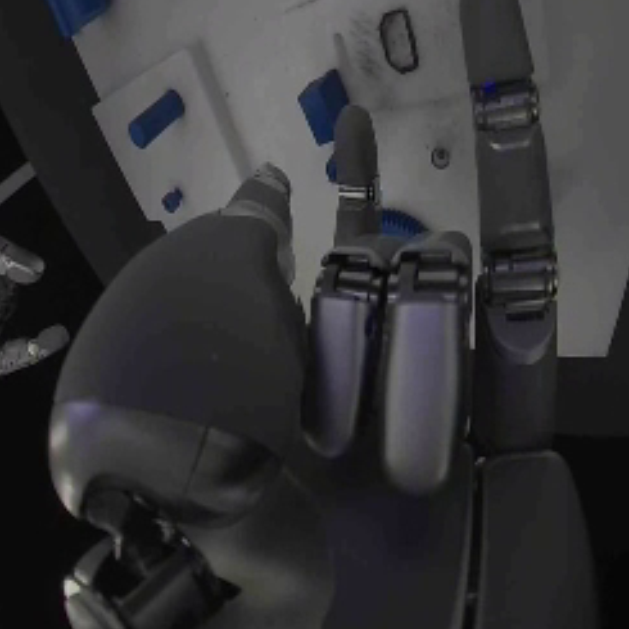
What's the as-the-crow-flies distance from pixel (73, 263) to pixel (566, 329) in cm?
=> Around 160.6 cm.
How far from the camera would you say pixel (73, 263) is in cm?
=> Around 127.5 cm.
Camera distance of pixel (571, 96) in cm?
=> Around 11.6 cm.
